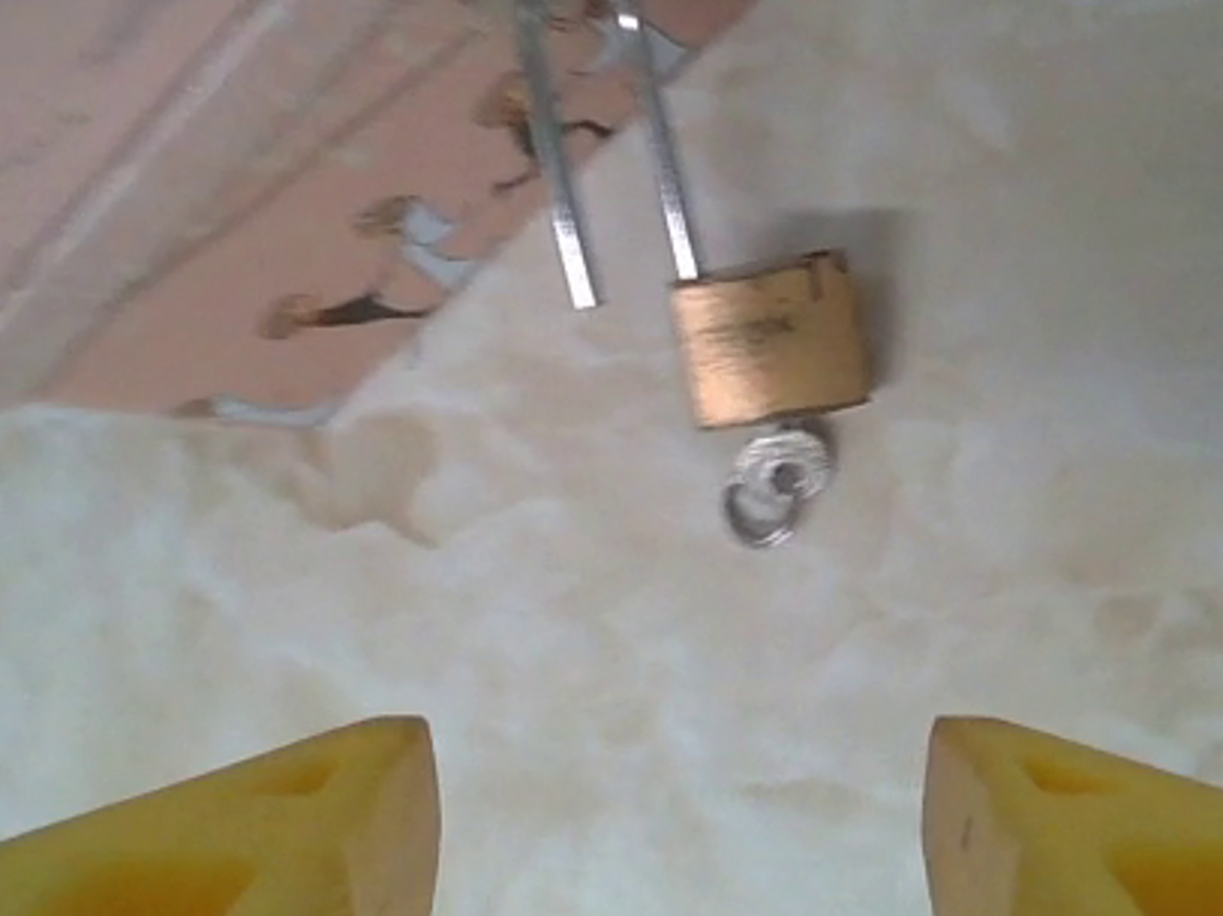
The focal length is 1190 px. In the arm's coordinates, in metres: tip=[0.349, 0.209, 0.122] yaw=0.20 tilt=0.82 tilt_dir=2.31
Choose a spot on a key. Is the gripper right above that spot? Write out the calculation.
Key: pixel (776, 485)
Going straight down, the gripper lands at: (1009, 688)
Gap right in the picture ≈ -0.038 m
Gap up in the picture ≈ 0.034 m
Picture right, in the arm's axes = (cos(yaw), sin(yaw)) = (cos(0.20), sin(0.20)) = (0.980, 0.199)
Picture up, in the arm's axes = (-sin(yaw), cos(yaw)) = (-0.199, 0.980)
Move = gap right × picture right + gap up × picture up = -0.038 × (0.980, 0.199) + 0.034 × (-0.199, 0.980) = (-0.044, 0.026) m
New position = tip + move = (0.349, 0.209) + (-0.044, 0.026) = (0.305, 0.235) m
Length of the move = √((-0.044)² + 0.026²) = 0.051 m
Lined up (within 0.02 m)? 0.051 ≥ 0.02, so no
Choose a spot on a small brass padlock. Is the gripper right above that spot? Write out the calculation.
Small brass padlock: pixel (767, 340)
Going straight down, the gripper lands at: (1009, 688)
Gap right in the picture ≈ -0.031 m
Gap up in the picture ≈ 0.055 m
Picture right, in the arm's axes = (cos(yaw), sin(yaw)) = (cos(0.20), sin(0.20)) = (0.980, 0.199)
Picture up, in the arm's axes = (-sin(yaw), cos(yaw)) = (-0.199, 0.980)
Move = gap right × picture right + gap up × picture up = -0.031 × (0.980, 0.199) + 0.055 × (-0.199, 0.980) = (-0.041, 0.048) m
New position = tip + move = (0.349, 0.209) + (-0.041, 0.048) = (0.308, 0.257) m
Length of the move = √((-0.041)² + 0.048²) = 0.063 m
Lined up (within 0.02 m)? 0.063 ≥ 0.02, so no
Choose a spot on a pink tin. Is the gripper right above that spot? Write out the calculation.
Pink tin: pixel (160, 49)
Going straight down, the gripper lands at: (1009, 688)
Gap right in the picture ≈ -0.094 m
Gap up in the picture ≈ 0.093 m
Picture right, in the arm's axes = (cos(yaw), sin(yaw)) = (cos(0.20), sin(0.20)) = (0.980, 0.199)
Picture up, in the arm's axes = (-sin(yaw), cos(yaw)) = (-0.199, 0.980)
Move = gap right × picture right + gap up × picture up = -0.094 × (0.980, 0.199) + 0.093 × (-0.199, 0.980) = (-0.111, 0.072) m
New position = tip + move = (0.349, 0.209) + (-0.111, 0.072) = (0.238, 0.281) m
Length of the move = √((-0.111)² + 0.072²) = 0.132 m
Lined up (within 0.02 m)? 0.132 ≥ 0.02, so no
